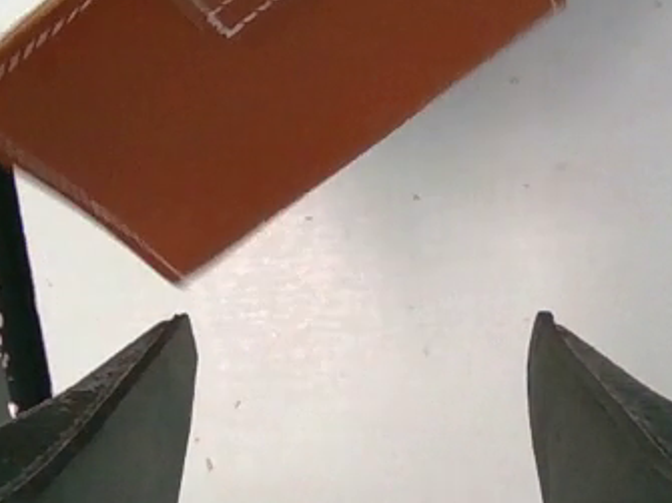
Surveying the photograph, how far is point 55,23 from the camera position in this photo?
13.6cm

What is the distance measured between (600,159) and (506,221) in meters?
0.031

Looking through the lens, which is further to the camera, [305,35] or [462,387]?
[462,387]

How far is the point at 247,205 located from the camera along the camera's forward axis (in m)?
0.183

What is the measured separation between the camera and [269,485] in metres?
0.284

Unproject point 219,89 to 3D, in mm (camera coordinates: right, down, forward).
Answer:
(-21, -30, 158)

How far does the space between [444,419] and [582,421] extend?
153 millimetres

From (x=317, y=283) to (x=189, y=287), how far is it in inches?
1.69

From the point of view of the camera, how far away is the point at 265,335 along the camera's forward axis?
272mm

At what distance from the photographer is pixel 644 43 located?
0.221 metres

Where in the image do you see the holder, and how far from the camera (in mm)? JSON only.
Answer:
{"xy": [313, 41], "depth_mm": 159}

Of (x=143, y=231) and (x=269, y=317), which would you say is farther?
(x=269, y=317)

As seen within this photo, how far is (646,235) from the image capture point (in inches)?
9.10

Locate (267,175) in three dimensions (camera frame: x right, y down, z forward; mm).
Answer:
(-14, -16, 179)

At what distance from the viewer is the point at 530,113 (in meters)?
0.233

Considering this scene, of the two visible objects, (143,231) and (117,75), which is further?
(143,231)

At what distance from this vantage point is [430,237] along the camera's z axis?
249mm

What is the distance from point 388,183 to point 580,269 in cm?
5.9
